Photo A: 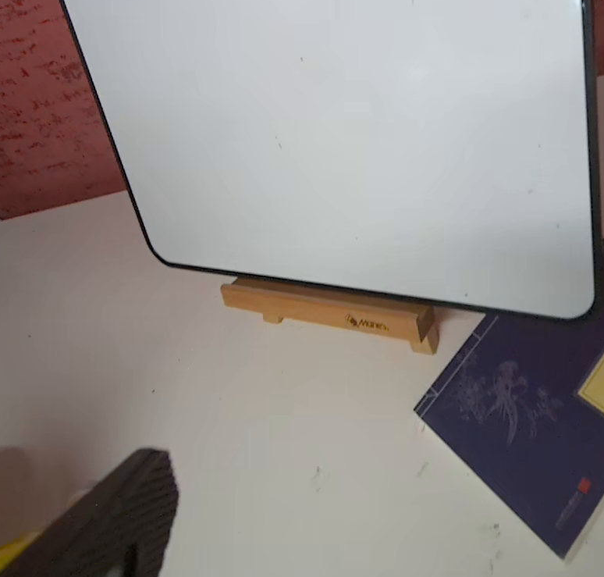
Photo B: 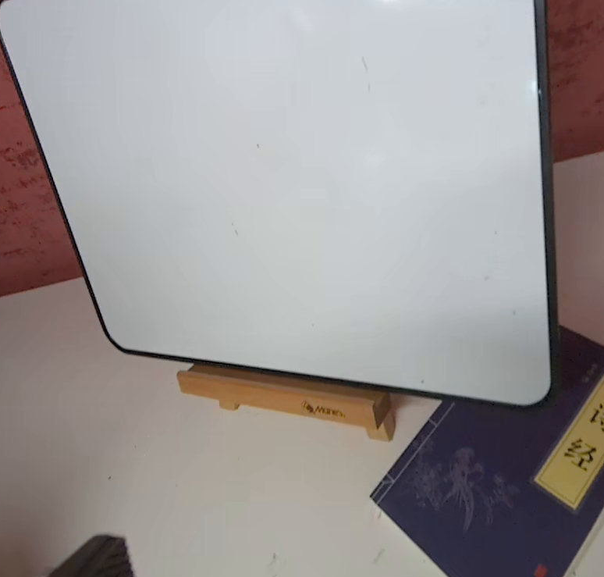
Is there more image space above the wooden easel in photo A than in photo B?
No.
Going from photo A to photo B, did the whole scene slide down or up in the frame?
Down.
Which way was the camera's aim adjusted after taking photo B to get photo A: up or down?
Down.
